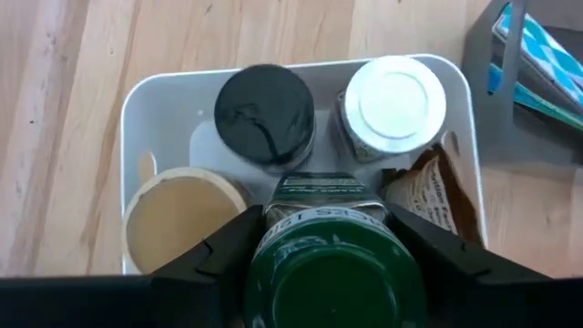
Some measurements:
To bring the brown packet near (435, 197) toward the black-lidded jar near (264, 115), should the gripper drag it leftward in the image? yes
When swapping the brown packet near (435, 197) and the black-lidded jar near (264, 115), which object travels toward the right of the frame: the brown packet near (435, 197) or the black-lidded jar near (264, 115)? the black-lidded jar
